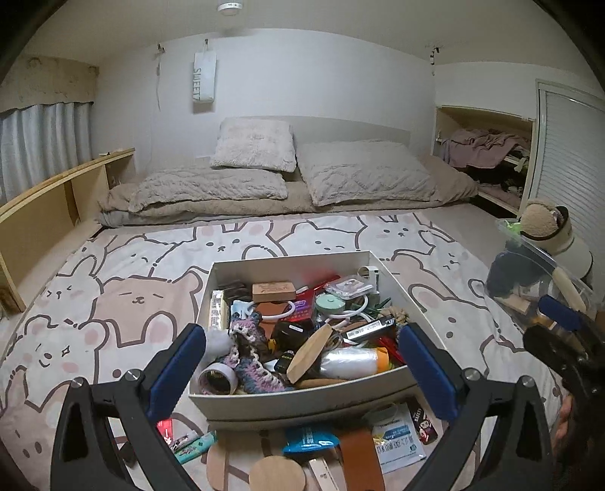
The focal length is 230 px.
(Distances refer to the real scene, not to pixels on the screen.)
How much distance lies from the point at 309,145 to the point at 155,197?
0.788m

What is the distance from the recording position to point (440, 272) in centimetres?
57.0

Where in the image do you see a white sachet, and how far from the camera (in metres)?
(397, 444), 0.211 metres

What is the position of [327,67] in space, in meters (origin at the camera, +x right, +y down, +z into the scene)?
(0.152, -1.073, 0.969)

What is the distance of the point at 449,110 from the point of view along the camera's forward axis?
3.646 feet

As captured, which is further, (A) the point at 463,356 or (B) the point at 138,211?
(B) the point at 138,211

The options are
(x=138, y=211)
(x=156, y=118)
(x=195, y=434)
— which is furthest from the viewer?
(x=156, y=118)

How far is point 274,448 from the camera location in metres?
0.225

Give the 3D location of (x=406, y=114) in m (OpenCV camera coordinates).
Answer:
(0.696, -0.951, 1.190)

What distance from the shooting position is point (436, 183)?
3.381ft

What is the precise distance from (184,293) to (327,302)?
336 mm

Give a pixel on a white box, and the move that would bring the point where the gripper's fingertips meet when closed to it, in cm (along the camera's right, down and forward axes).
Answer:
(299, 399), offset (-0.1, 10.9, 7.7)

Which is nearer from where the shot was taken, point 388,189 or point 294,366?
point 294,366

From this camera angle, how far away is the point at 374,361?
10.24 inches

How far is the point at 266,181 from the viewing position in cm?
92.4

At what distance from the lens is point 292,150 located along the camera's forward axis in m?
1.016

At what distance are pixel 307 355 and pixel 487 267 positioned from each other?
683 mm

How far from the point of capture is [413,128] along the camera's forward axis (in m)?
1.253

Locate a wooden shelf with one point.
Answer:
(45,215)

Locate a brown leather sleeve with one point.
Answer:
[359,459]

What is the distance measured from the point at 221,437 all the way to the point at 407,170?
1.213 meters

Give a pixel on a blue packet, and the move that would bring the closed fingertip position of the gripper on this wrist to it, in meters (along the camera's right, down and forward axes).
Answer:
(310, 440), offset (0.012, 0.176, 0.078)

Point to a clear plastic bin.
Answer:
(545,280)
